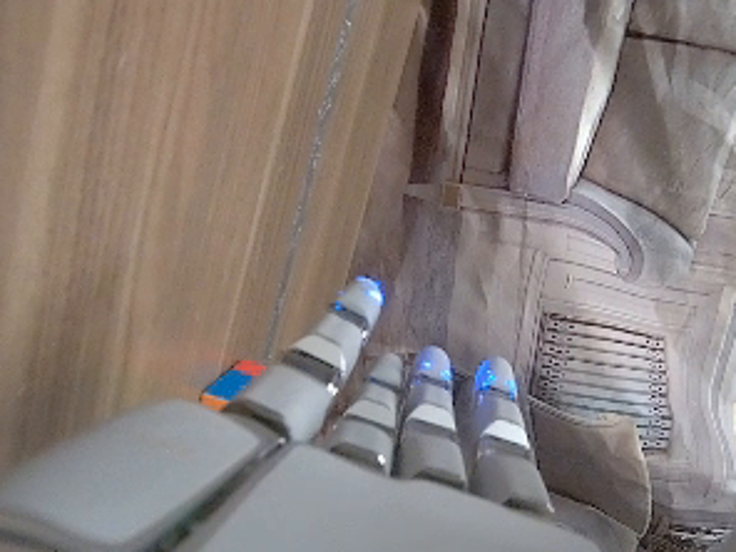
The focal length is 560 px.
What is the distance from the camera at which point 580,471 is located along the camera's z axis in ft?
2.02

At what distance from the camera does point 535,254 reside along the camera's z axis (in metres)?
0.62

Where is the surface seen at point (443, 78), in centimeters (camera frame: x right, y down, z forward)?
(8.8, -19.3, 62.2)

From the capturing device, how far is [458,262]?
2.101 ft

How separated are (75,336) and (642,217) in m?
0.59

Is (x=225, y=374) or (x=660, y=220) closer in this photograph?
(x=225, y=374)

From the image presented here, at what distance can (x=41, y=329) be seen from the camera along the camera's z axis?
19.8cm

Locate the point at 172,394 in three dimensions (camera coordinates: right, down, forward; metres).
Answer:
(-0.092, 0.056, 0.300)

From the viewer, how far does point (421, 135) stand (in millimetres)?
644

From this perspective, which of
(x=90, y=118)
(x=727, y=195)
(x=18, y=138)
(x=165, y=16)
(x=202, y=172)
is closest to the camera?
(x=18, y=138)

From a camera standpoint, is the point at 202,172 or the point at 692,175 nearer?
the point at 202,172

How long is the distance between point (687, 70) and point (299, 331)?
0.48m

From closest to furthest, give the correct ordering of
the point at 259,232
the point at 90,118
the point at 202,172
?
the point at 90,118, the point at 202,172, the point at 259,232

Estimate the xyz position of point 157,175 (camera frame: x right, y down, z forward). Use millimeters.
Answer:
(-74, -33, 238)

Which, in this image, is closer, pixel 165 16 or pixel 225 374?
pixel 165 16

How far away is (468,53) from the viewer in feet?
2.02

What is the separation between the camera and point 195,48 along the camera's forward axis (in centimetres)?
23.8

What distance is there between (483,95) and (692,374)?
1.307 ft

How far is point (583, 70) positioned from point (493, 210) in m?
0.17

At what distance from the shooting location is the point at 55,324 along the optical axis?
0.673 ft

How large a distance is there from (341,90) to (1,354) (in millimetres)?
296

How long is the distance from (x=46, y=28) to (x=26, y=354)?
0.283 feet

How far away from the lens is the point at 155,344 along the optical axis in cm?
27.1
